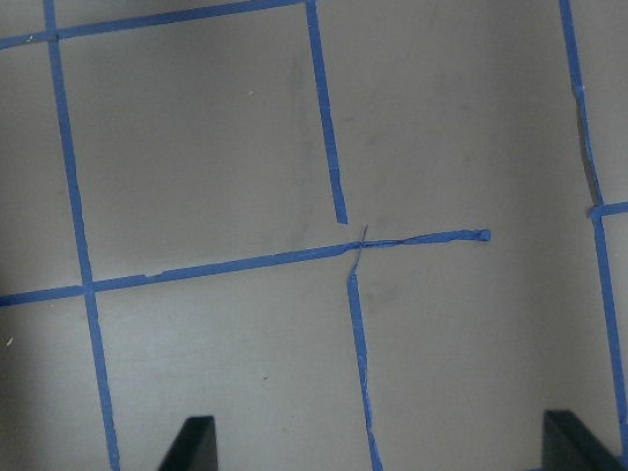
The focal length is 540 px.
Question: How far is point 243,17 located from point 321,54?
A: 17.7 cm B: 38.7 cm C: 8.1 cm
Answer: C

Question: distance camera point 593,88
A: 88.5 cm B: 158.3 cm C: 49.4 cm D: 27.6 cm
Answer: C

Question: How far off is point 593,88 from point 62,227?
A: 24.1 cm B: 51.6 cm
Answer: B

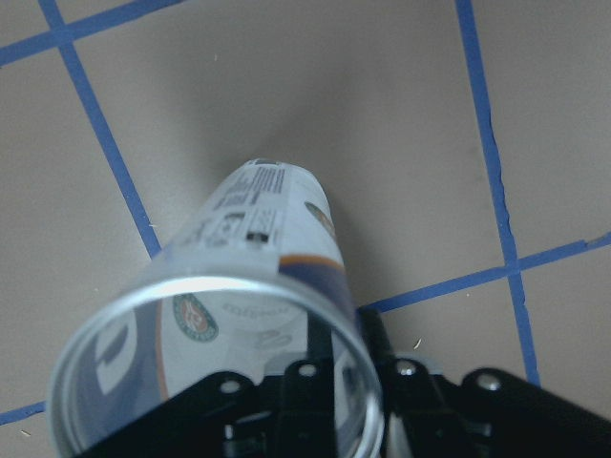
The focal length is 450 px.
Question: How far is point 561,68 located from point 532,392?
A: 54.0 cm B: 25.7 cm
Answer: B

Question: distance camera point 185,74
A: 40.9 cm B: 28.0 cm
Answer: B

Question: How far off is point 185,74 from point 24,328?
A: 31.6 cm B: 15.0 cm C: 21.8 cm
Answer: C

